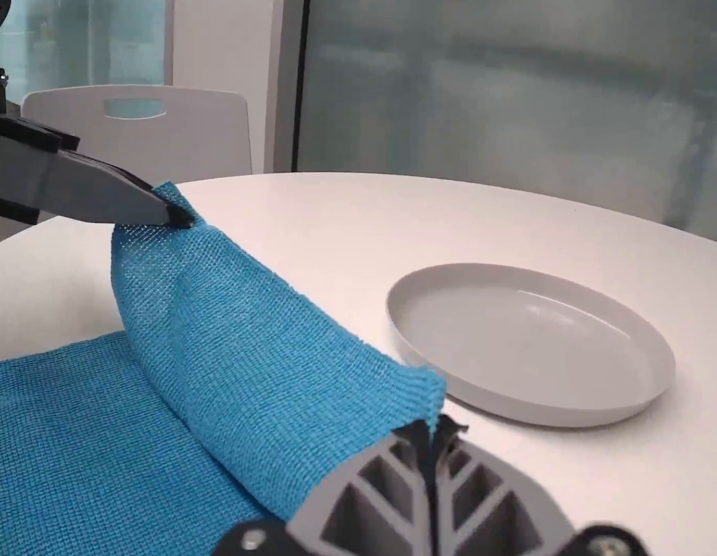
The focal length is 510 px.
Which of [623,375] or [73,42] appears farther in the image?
[73,42]

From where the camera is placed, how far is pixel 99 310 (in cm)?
31.5

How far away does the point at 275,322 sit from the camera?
194mm

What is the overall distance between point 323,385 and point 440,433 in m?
0.058

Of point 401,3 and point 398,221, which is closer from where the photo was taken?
point 398,221

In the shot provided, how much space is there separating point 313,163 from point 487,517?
1.293 m

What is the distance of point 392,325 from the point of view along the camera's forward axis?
289 millimetres

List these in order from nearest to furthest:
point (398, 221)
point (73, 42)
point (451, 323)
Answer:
point (451, 323), point (398, 221), point (73, 42)

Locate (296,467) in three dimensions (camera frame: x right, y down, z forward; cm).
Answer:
(-2.0, 5.9, 15.7)

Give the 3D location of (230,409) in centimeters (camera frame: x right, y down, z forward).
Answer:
(-4.7, 4.7, 18.4)

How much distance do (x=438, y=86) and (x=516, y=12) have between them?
0.706ft

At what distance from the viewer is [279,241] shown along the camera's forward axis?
17.94 inches

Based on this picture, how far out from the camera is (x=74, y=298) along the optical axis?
326 mm

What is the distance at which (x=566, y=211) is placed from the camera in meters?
0.685

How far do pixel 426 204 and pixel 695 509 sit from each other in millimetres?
479

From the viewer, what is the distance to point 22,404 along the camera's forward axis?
227 millimetres

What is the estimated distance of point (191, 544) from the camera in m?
0.170

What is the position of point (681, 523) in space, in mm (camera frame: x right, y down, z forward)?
(138, 106, 189)

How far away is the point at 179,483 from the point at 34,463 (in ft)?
0.200

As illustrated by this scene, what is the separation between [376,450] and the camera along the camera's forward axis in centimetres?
10.4

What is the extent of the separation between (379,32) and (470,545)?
3.848 feet

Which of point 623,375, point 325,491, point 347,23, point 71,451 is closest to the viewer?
point 325,491

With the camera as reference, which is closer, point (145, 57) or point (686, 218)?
point (686, 218)
